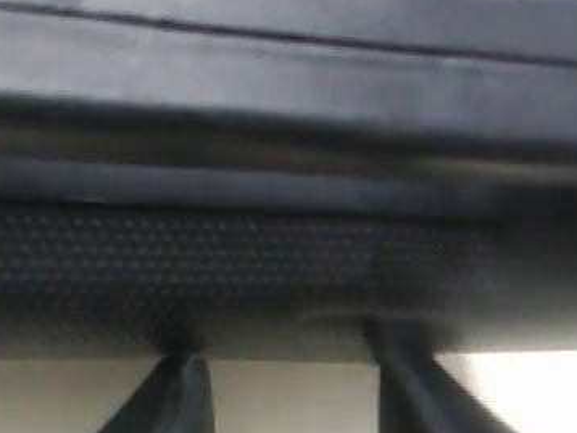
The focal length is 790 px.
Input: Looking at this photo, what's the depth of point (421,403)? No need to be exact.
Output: approx. 9 cm
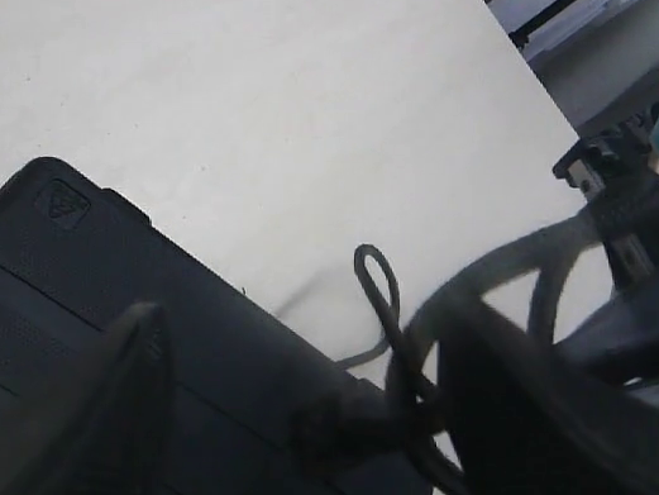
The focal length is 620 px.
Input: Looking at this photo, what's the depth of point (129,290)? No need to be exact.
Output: approx. 28 cm
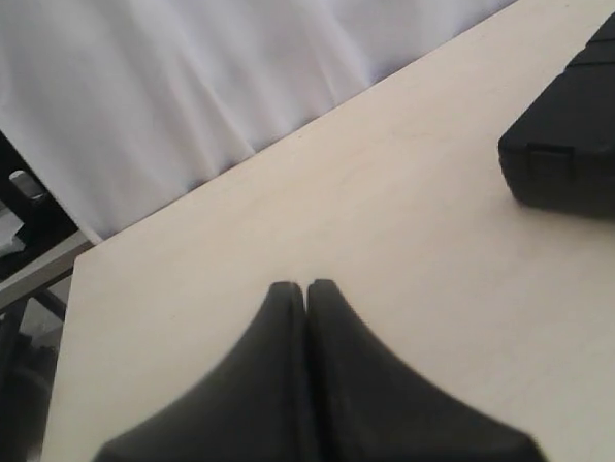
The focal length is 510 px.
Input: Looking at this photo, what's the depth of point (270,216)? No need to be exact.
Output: approx. 55 cm
